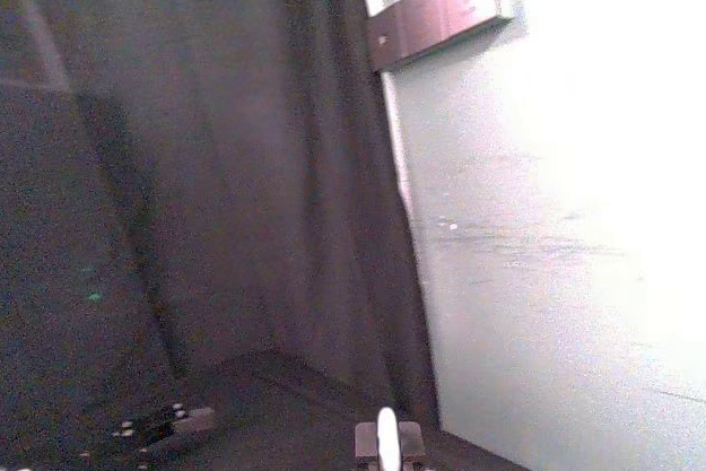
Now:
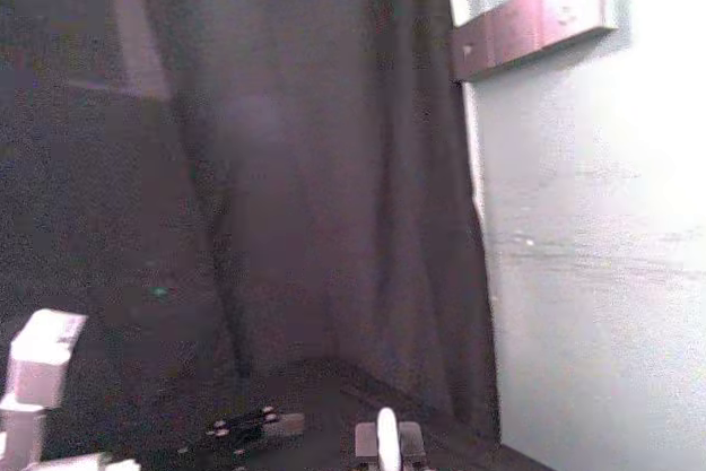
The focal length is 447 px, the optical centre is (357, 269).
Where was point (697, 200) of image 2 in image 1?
[592, 179]
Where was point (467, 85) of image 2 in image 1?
[384, 74]
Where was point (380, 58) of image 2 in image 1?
[297, 50]
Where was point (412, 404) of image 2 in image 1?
[342, 390]
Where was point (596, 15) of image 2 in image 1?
[493, 5]
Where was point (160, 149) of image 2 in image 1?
[71, 149]
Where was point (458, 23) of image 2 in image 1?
[372, 13]
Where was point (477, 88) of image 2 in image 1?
[394, 77]
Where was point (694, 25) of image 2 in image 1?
[577, 16]
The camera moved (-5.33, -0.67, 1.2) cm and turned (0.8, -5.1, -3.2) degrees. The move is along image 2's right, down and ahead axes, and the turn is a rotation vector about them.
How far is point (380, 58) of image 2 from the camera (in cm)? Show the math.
Match in image 1: (297, 50)
Lens distortion: small
With the camera's turn undone = (297, 50) rotated by (-0.8, 5.1, 3.2) degrees = (349, 57)
Shift in x = 349 - 380 = -31 px
Pixels from centre = 349 - 357 = -8 px
Depth = (focal length * move right - pixels from centre * move ahead) / shift = (447 * (-5.33) - (-8) * 1.2) / (-31) = (-2382.51 - (-9.6)) / (-31) = -2372.91 / (-31) = 76.5 cm
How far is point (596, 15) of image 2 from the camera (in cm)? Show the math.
Match in image 1: (493, 5)
Lens distortion: small
With the camera's turn undone = (493, 5) rotated by (-0.8, 5.1, 3.2) degrees = (551, 14)
Shift in x = 551 - 596 = -45 px
Pixels from centre = 551 - 357 = 194 px
Depth = (focal length * move right - pixels from centre * move ahead) / shift = (447 * (-5.33) - 194 * 1.2) / (-45) = (-2382.51 - 232.8) / (-45) = -2615.31 / (-45) = 58.1 cm
